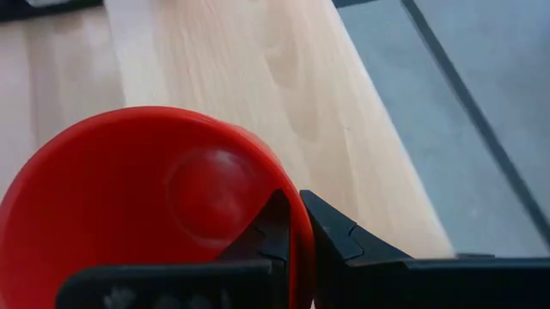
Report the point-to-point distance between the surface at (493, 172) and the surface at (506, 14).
roughly 3.2 feet

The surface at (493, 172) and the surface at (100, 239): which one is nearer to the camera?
the surface at (100, 239)

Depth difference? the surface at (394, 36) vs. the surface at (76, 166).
roughly 4.5 feet

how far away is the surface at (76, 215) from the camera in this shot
roughly 0.3 feet

